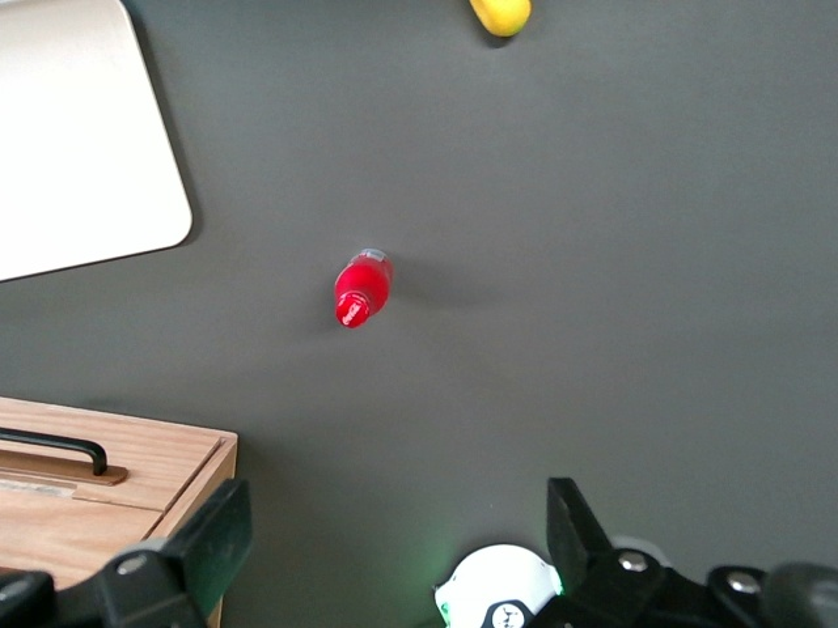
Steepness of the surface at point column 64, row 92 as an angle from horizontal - 1 degree
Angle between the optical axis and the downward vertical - 15 degrees
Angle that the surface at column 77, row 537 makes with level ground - 78 degrees
